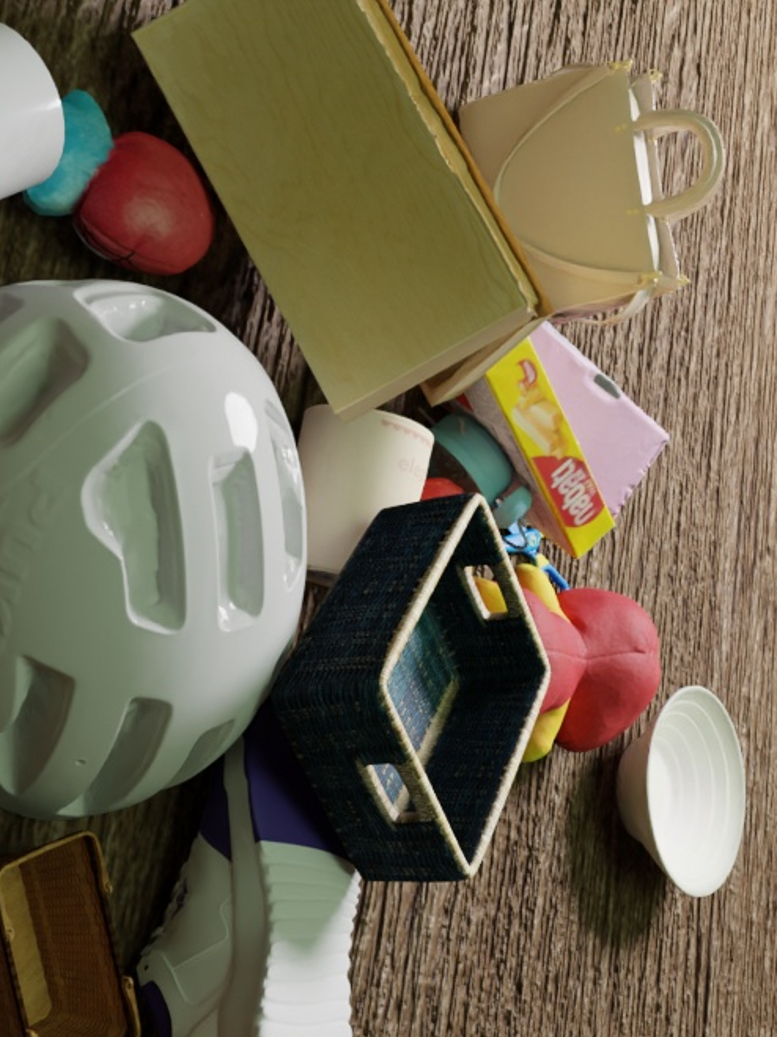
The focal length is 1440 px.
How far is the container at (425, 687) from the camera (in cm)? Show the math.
Edges: (481, 496), (346, 858)
Physical span ≈ 22.1 cm
Span in the image = √((481 - 346)² + (858 - 496)²) = 386 px
Depth = focal length · physical span / span in the image = 1440 · 22.1 / 386 = 82.4 cm
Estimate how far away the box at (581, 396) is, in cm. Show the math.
Edges: (477, 382), (614, 515)
Physical span ≈ 14.9 cm
Span in the image = √((614 - 477)² + (515 - 382)²) = 191 px
Depth = focal length · physical span / span in the image = 1440 · 14.9 / 191 = 112.3 cm
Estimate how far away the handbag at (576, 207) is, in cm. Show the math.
Edges: (563, 69), (669, 293)
Physical span ≈ 18.6 cm
Span in the image = √((669 - 563)² + (293 - 69)²) = 248 px
Depth = focal length · physical span / span in the image = 1440 · 18.6 / 248 = 108.0 cm
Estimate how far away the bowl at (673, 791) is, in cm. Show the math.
Edges: (684, 686), (695, 896)
Physical span ≈ 17.9 cm
Span in the image = √((695 - 684)² + (896 - 686)²) = 210 px
Depth = focal length · physical span / span in the image = 1440 · 17.9 / 210 = 122.7 cm
